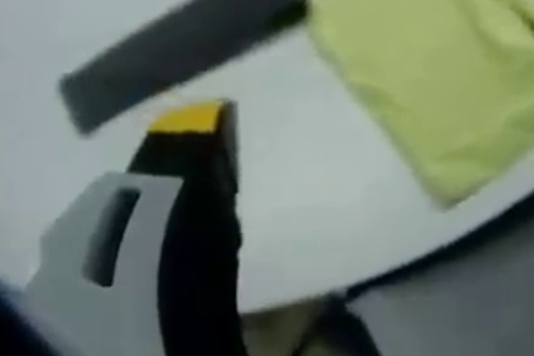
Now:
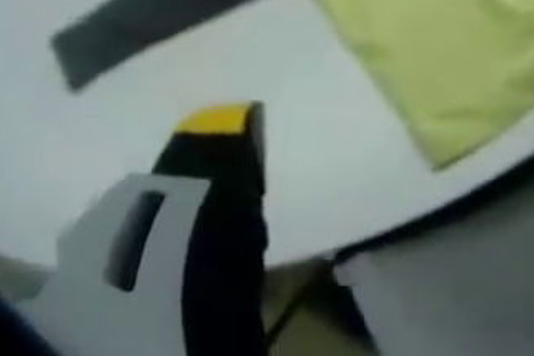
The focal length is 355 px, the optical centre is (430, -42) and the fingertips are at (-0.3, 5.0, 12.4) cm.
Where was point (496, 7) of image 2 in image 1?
[495, 48]
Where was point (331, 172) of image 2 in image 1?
[340, 213]
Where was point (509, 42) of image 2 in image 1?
[509, 83]
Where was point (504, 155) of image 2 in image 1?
[508, 192]
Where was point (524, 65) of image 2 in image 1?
[524, 105]
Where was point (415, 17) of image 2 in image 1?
[415, 61]
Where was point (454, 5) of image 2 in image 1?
[454, 48]
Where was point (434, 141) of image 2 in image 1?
[439, 183]
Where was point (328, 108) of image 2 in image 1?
[334, 153]
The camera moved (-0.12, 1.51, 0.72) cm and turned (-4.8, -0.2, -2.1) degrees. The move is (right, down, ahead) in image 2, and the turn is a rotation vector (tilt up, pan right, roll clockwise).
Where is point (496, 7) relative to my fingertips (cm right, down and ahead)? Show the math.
Match in image 1: (495, 48)
Lens distortion: too large to triangulate
Estimated depth ≈ 35.3 cm
Right of the camera ≈ 6.7 cm
Down from the camera ≈ 5.0 cm
From the fingertips = (right, down, depth) − fingertips = (6.7, 5.0, 35.3) − (-0.3, 5.0, 12.4) = (7.0, 0.0, 22.9) cm
Would the fingertips close on that exact spot? no
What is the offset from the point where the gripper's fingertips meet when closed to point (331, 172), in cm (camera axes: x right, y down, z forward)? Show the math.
Match in image 1: (340, 213)
Lens distortion: too large to triangulate
Estimated depth ≈ 20.1 cm
Right of the camera ≈ -6.6 cm
Down from the camera ≈ 14.5 cm
From the fingertips = (right, down, depth) − fingertips = (-6.6, 14.5, 20.1) − (-0.3, 5.0, 12.4) = (-6.3, 9.5, 7.7) cm
Would the fingertips close on that exact spot? no
